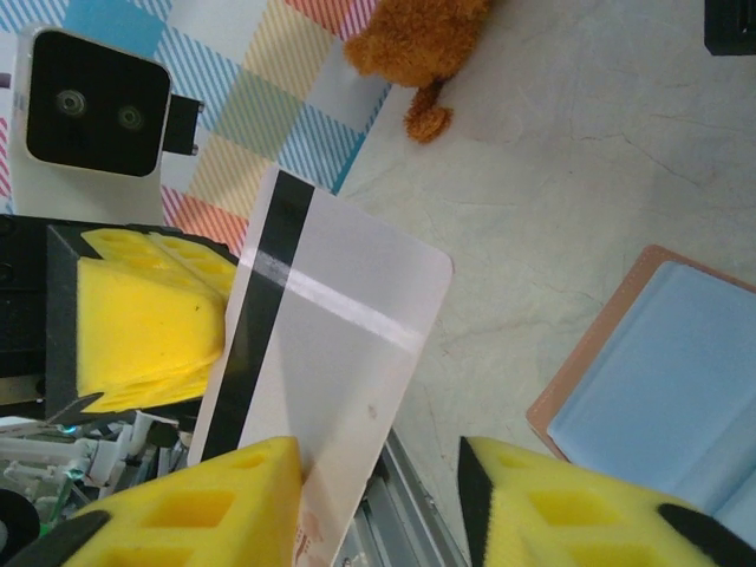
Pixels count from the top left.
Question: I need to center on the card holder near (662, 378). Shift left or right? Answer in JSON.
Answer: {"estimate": "right"}

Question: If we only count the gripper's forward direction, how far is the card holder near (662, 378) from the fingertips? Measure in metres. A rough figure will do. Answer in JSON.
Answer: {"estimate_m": 0.08}

